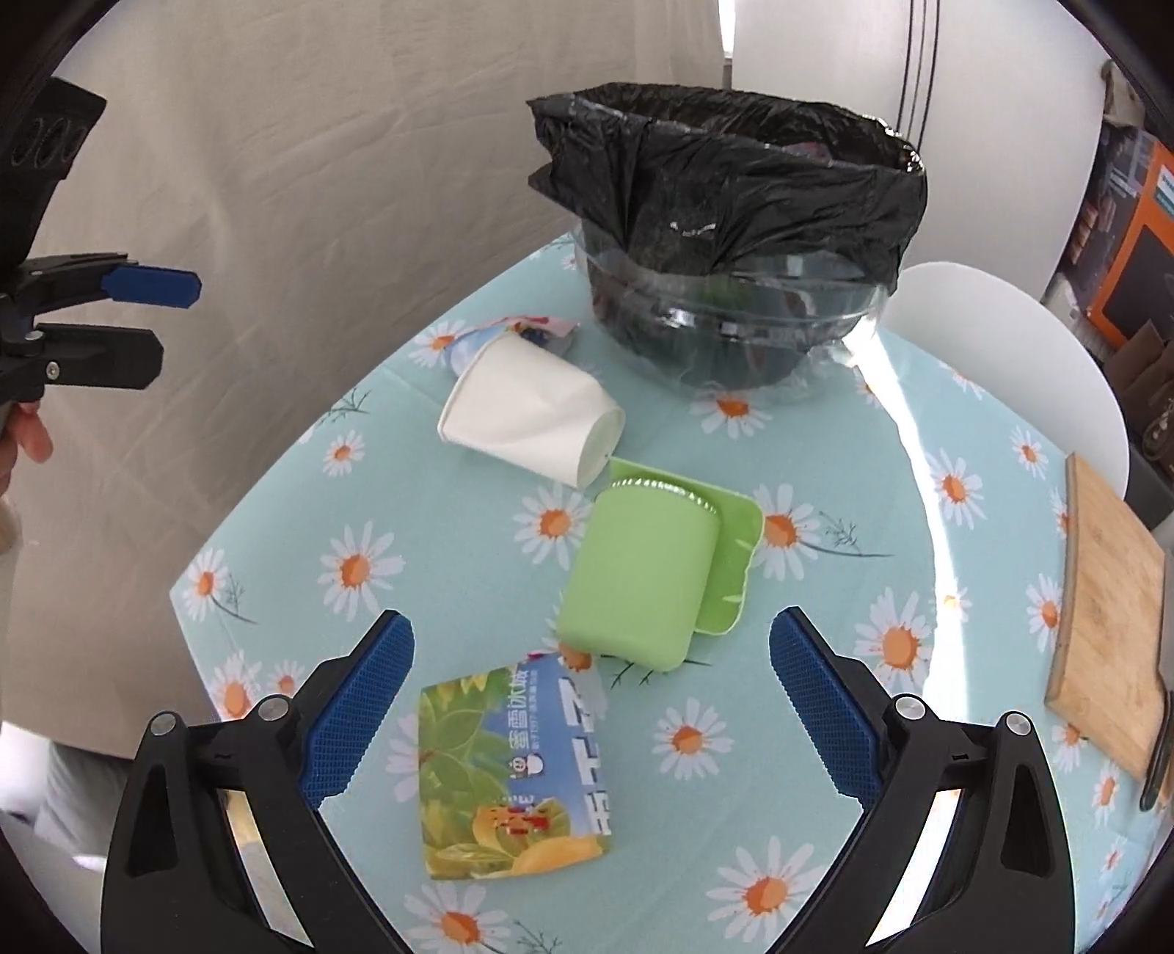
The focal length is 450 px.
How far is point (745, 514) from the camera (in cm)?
21.1
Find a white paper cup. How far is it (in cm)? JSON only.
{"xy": [523, 405], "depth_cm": 25.1}
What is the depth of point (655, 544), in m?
0.210
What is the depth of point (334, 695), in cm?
7.1
